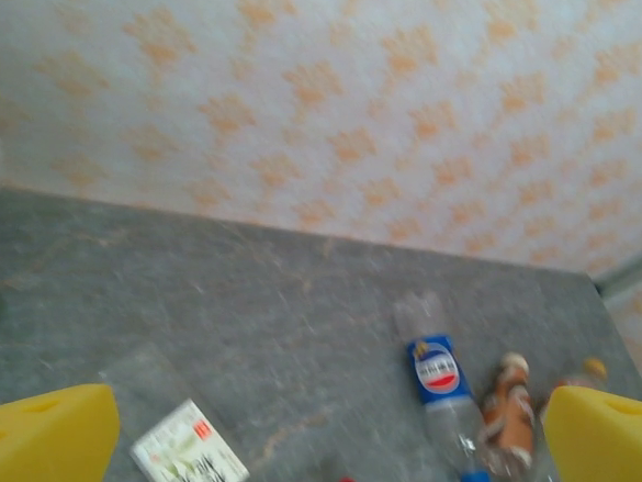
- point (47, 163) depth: 47 centimetres
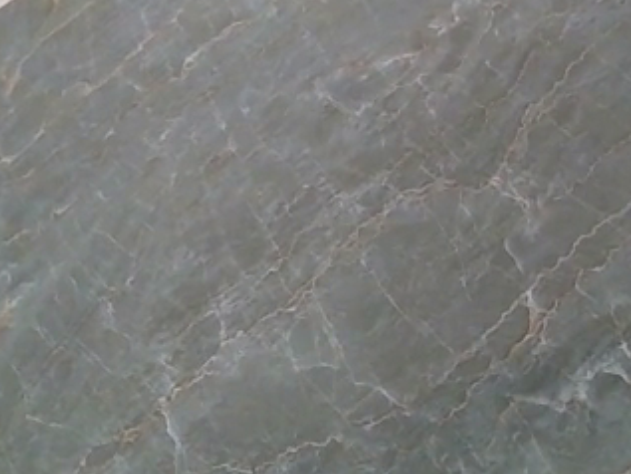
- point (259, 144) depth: 33 centimetres
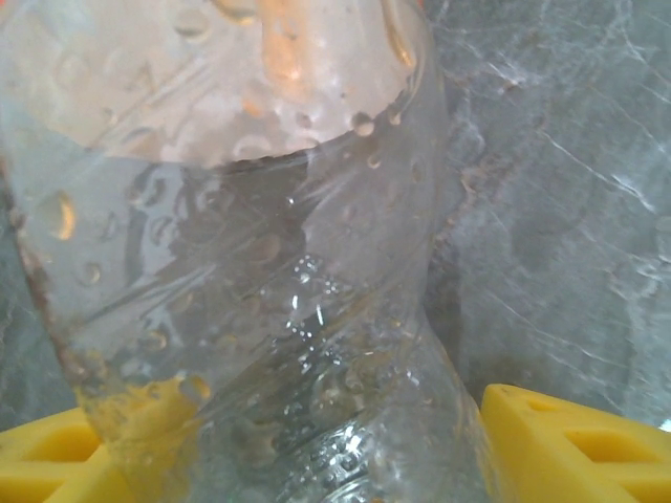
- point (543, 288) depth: 10 centimetres
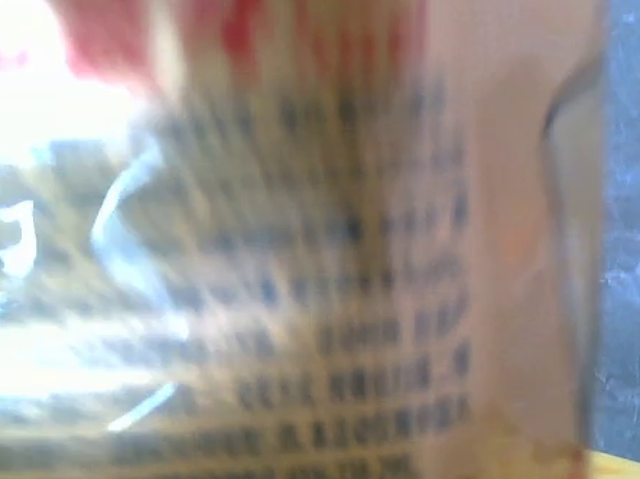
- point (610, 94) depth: 28 centimetres
